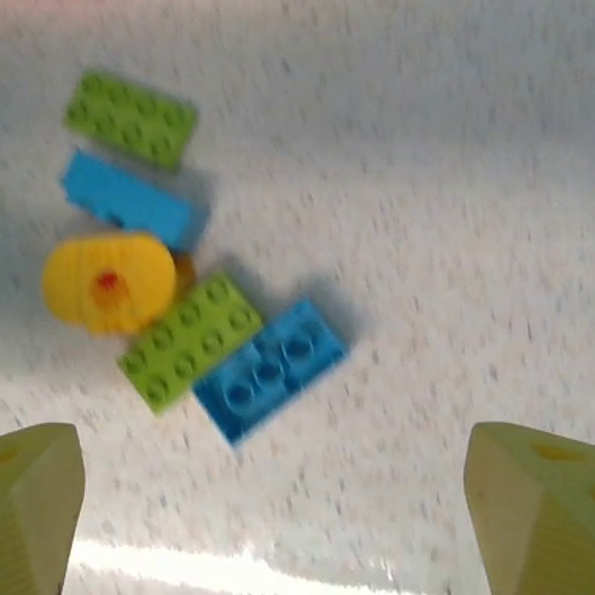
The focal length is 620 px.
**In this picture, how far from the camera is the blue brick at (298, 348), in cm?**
26.1 centimeters

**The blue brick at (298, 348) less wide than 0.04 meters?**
yep

